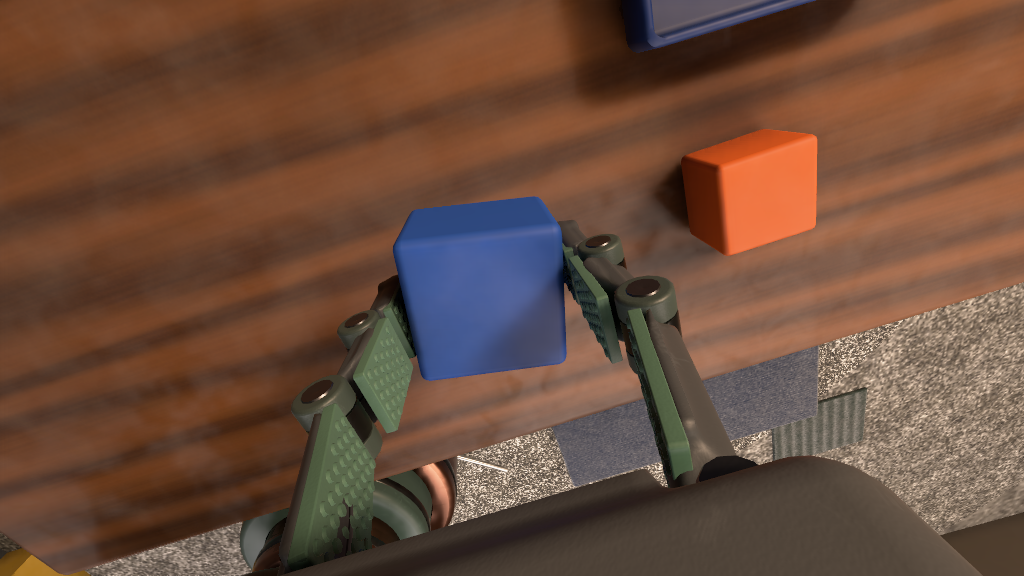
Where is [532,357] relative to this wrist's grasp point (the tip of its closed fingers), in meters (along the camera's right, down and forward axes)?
(0.019, 0.026, -0.007)

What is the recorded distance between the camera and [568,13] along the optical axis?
0.786 feet

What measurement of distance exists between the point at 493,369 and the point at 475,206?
69 millimetres

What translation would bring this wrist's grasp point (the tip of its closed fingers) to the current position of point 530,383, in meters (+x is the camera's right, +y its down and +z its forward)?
(0.027, 0.080, 0.182)

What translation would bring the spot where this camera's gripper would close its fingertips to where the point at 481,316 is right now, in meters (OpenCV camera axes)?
(0.000, 0.009, -0.017)

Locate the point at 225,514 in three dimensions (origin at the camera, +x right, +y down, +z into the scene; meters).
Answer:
(-0.270, 0.214, 0.387)

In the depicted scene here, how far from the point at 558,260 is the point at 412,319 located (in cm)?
5.8

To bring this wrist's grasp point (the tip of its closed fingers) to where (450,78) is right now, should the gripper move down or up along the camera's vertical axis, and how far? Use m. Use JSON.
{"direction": "up", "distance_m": 0.129}

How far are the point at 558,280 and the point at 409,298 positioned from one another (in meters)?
0.054

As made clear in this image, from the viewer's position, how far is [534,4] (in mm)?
236

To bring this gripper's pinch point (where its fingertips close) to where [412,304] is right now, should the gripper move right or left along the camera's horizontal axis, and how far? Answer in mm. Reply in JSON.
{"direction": "left", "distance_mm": 25}

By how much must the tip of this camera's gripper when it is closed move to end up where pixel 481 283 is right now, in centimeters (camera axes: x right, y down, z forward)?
(0.0, -0.3, -2.3)

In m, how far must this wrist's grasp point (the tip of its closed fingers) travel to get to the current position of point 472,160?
0.132

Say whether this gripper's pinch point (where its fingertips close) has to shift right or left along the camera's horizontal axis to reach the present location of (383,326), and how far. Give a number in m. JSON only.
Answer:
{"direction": "left", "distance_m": 0.034}

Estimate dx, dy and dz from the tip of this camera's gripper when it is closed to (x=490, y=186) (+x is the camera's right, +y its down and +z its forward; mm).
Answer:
(-4, -71, 108)

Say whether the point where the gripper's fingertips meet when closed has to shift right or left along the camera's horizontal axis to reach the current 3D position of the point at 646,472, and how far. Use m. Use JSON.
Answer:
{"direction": "right", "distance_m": 0.028}

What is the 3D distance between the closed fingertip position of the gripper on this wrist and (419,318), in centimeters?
3.2

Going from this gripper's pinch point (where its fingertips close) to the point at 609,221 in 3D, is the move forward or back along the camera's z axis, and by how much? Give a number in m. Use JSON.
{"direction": "forward", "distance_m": 0.126}

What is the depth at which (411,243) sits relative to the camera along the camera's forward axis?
0.460 feet

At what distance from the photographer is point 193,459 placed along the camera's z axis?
35.5cm
